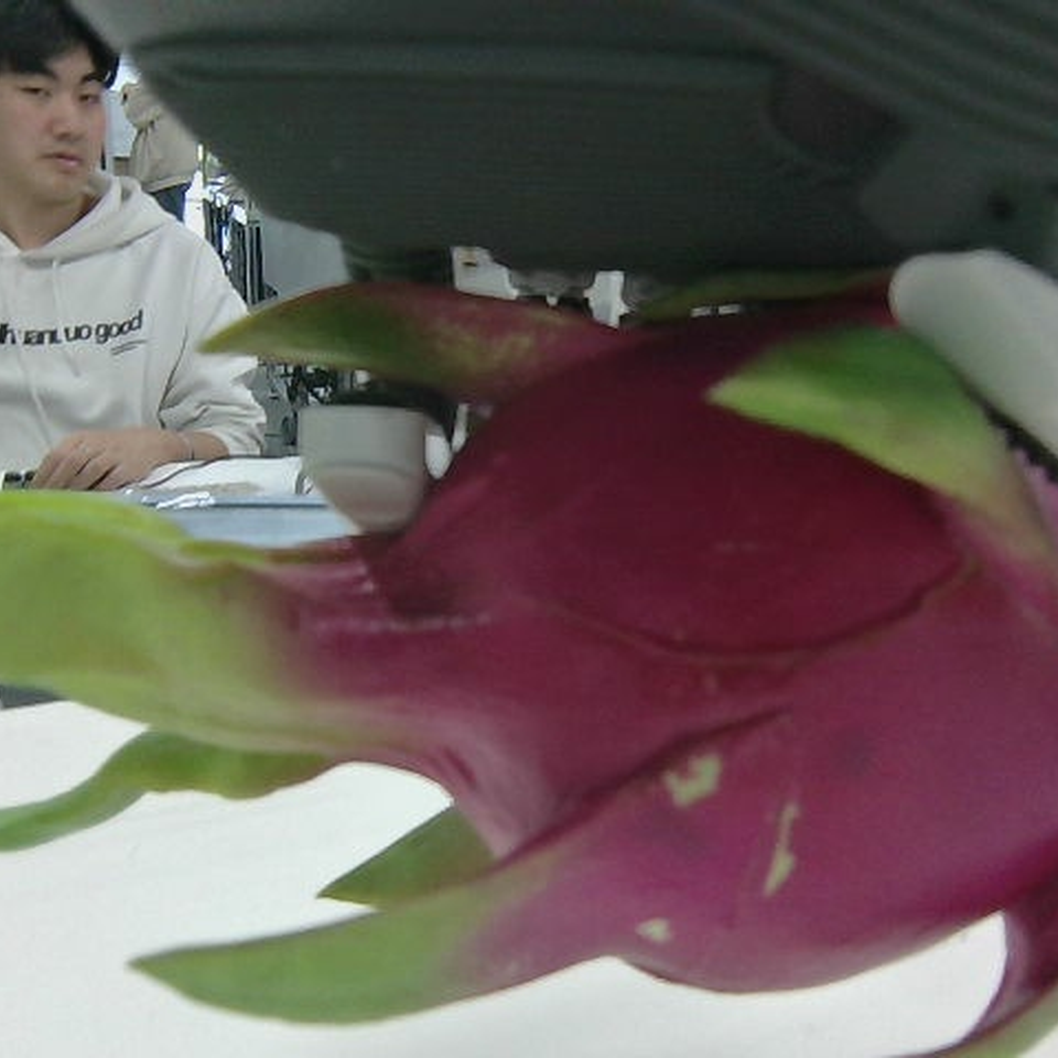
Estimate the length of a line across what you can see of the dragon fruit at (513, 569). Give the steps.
True size ≈ 8.4 cm
Edges: (492, 987), (527, 307)
Size in the image = √((527 − 492)² + (987 − 307)²) = 681 px
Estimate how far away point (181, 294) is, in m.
1.365
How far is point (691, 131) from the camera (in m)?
0.084
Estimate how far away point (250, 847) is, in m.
0.446
